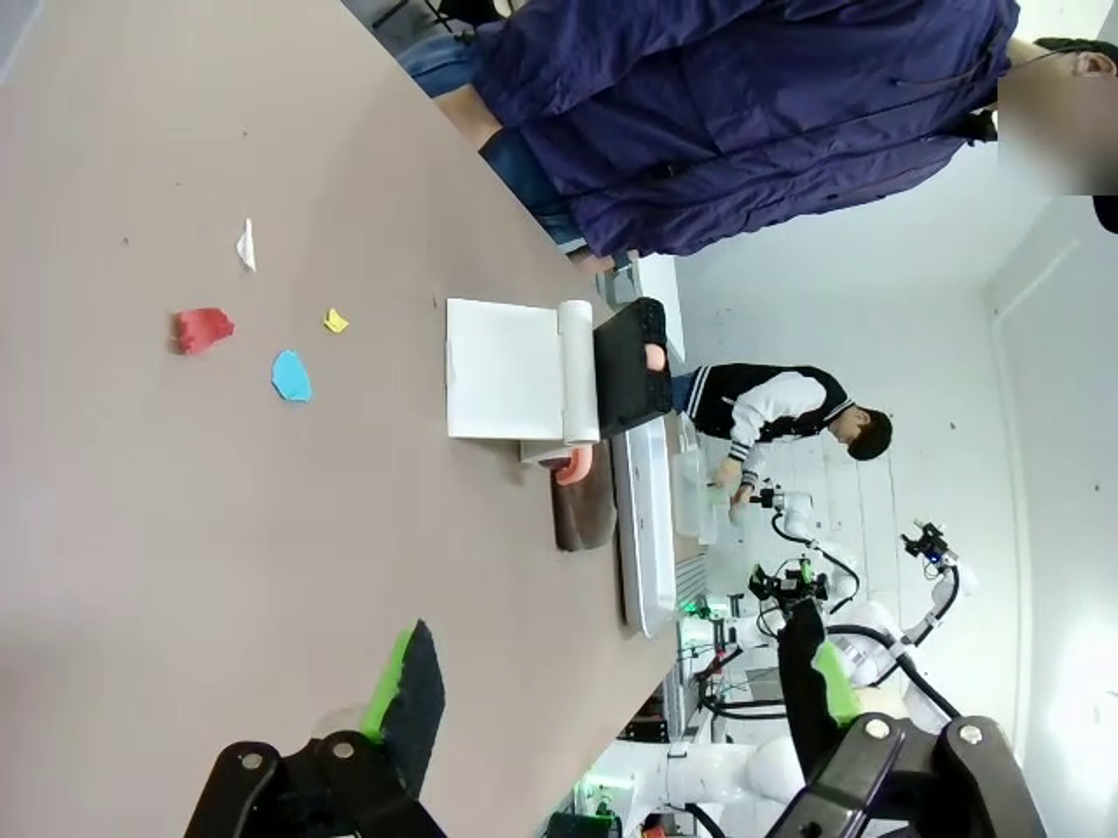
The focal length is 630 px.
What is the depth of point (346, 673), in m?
0.297
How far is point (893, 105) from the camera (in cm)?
59.0
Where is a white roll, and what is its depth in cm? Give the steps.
Pixel: (577, 315)
Edge pixels: (573, 300), (582, 441)
Size in pixels = √((582 - 573)² + (441 - 300)²) = 141 px
Actual size ≈ 10.7 cm
Distance from the camera = focal length × actual size / size in pixels = 630 × 10.7 / 141 = 47.8 cm
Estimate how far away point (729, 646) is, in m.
2.281
